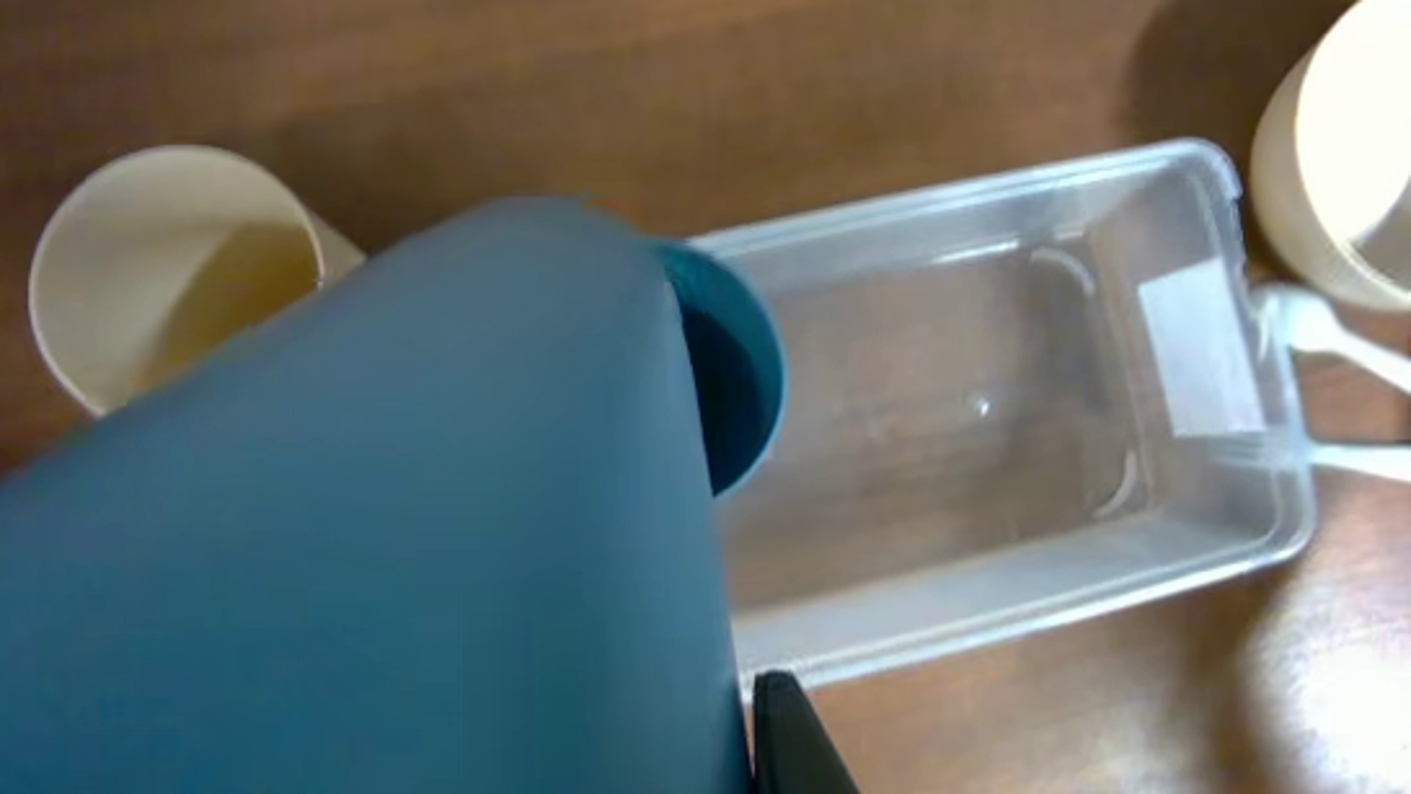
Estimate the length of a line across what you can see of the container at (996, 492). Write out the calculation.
Real size ≈ 18.8 cm
Edge pixels: (946, 184), (1038, 627)
Apparent size = √((1038 - 946)² + (627 - 184)²) = 452 px
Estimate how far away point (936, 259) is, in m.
0.45
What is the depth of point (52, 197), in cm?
42.2
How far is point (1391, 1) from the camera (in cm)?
41.6
